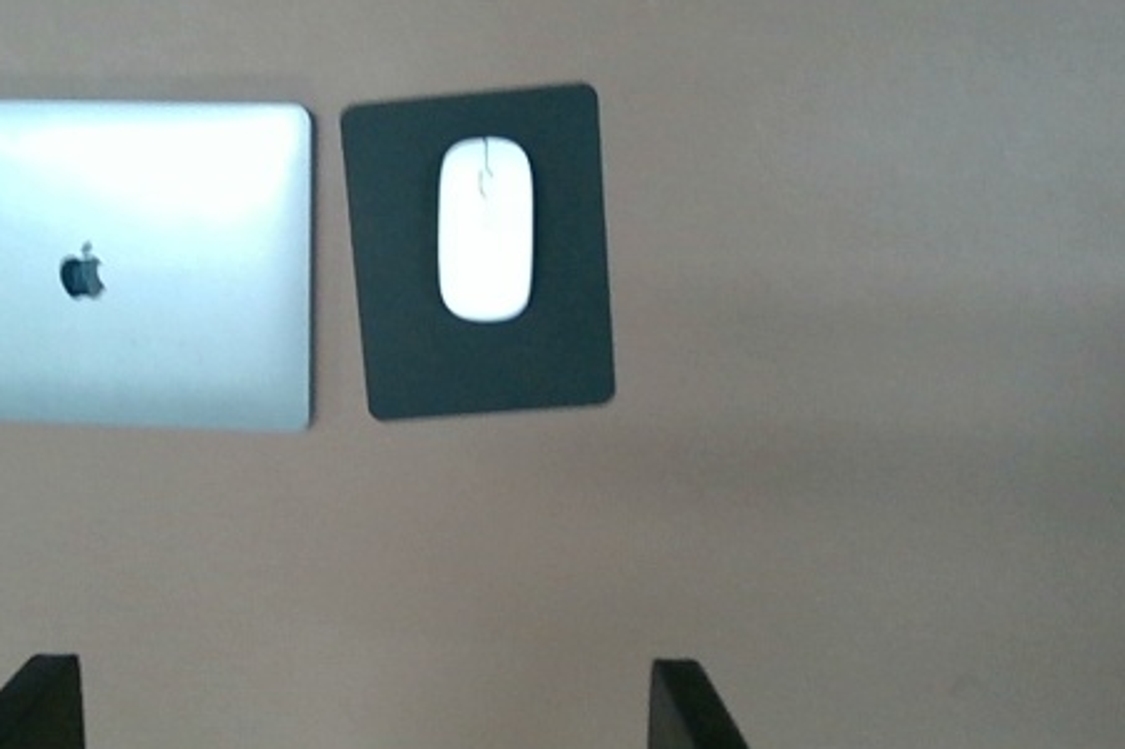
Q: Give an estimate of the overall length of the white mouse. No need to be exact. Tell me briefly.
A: Maybe 12 cm.
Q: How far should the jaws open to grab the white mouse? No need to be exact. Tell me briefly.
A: It measures about 6 cm.
